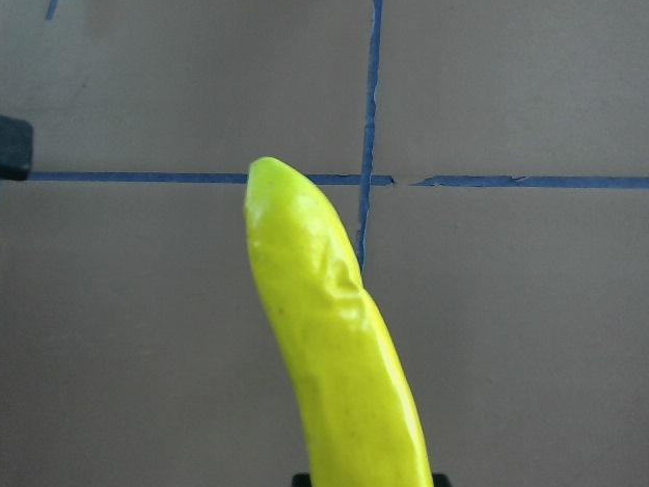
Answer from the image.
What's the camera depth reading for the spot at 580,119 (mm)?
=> 412 millimeters
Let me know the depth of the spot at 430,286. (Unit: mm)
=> 394 millimeters
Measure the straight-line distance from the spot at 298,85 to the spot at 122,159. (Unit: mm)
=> 196 millimeters
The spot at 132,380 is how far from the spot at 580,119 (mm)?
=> 449 millimeters
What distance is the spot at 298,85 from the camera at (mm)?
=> 478 millimeters
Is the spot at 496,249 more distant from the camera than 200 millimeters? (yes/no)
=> yes
